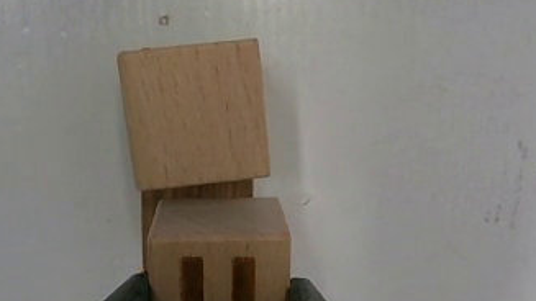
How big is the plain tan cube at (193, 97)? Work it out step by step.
True span ≈ 3.0 cm
Opposite edges: (187, 44), (203, 185)
Apparent span = √((203 - 187)² + (185 - 44)²) = 142 px
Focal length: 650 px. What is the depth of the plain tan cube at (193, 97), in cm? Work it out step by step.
Depth = focal length × true span / apparent span = 650 × 3.0 / 142 = 13.7 cm
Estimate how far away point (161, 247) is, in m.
0.129
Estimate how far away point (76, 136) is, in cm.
17.8
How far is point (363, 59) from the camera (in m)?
0.179
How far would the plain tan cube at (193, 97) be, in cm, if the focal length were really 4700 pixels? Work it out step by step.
Depth = focal length × true span / apparent span = 4700 × 3.0 / 142 = 99.3 cm
